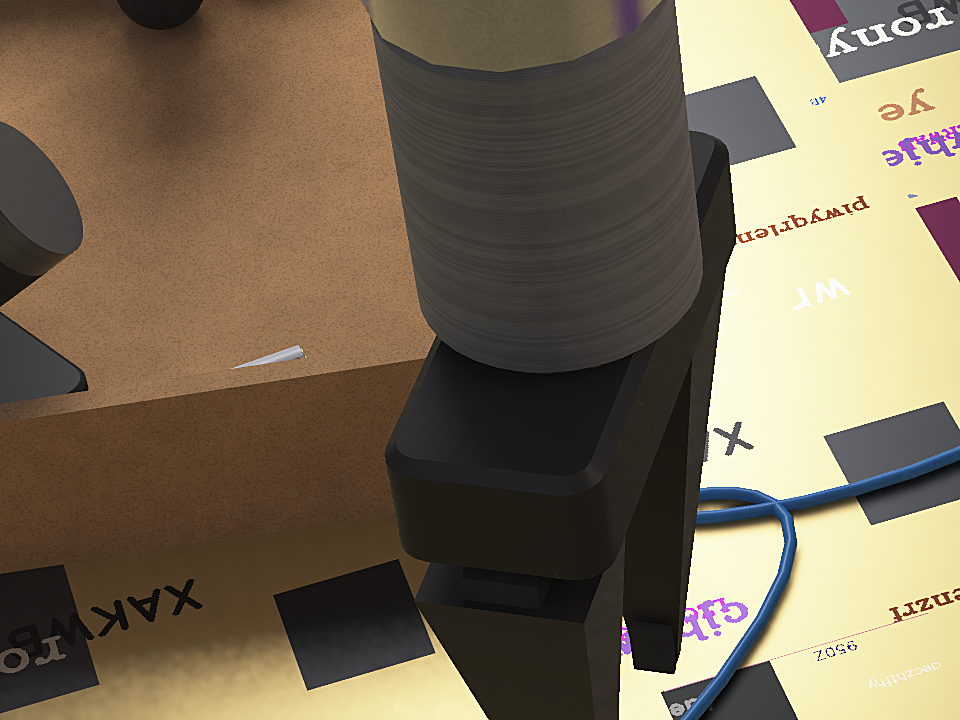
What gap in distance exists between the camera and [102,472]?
1.413 m

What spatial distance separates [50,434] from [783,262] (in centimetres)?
30.8

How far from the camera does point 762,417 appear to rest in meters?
1.457

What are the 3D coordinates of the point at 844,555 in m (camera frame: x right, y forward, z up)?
(0.132, 1.400, -0.071)

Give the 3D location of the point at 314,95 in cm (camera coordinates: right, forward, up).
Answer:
(-7.0, 162.8, 11.1)

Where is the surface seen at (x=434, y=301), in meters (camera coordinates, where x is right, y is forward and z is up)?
(-0.009, 0.752, 0.011)

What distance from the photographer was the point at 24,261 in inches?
55.00

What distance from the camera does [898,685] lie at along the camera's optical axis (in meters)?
1.350

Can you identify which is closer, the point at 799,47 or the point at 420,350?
the point at 420,350

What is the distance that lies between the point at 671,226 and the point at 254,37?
3.081 ft

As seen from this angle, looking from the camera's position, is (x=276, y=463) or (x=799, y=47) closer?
(x=276, y=463)

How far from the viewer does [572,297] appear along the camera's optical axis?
0.735 m

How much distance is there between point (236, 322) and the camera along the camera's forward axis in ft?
5.010

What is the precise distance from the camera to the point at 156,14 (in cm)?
165.2

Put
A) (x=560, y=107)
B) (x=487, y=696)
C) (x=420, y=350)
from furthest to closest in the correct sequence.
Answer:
(x=420, y=350)
(x=487, y=696)
(x=560, y=107)

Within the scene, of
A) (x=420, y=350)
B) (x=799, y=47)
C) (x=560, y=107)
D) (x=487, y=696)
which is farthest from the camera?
(x=799, y=47)

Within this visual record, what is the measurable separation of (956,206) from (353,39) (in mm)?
282

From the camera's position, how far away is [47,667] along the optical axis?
1404 mm

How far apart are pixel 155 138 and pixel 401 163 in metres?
0.894

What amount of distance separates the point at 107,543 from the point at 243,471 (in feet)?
0.200

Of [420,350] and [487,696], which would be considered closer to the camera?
[487,696]

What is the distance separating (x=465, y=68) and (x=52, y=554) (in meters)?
0.762

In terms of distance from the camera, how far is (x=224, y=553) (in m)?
1.437
